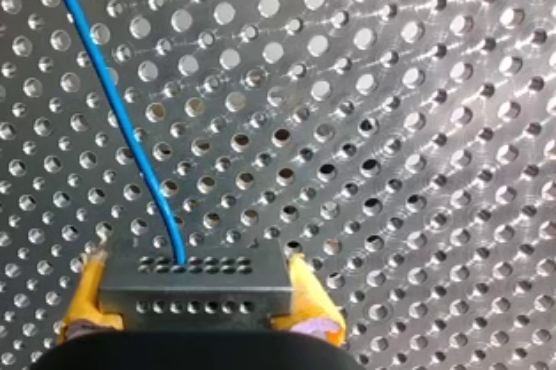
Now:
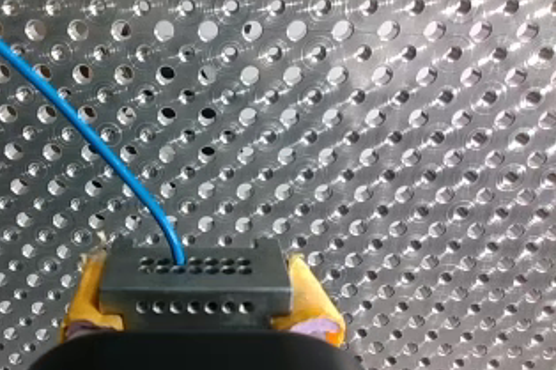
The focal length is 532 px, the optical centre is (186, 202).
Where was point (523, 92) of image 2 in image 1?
out of view
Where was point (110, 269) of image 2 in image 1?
on the gripper
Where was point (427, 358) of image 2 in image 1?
out of view
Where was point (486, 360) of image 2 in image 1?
out of view
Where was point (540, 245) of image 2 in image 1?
out of view
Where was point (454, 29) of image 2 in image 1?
out of view
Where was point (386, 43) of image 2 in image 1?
out of view
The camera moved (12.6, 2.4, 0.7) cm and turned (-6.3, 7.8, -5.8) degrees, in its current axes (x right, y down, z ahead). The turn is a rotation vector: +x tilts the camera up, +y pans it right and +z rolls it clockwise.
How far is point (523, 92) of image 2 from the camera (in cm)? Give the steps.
Match in image 1: out of view, so can't triangulate
Depth ≈ 24.7 cm
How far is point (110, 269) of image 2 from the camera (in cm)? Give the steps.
Match in image 1: it moves with the camera, so can't triangulate
Depth ≈ 12.1 cm
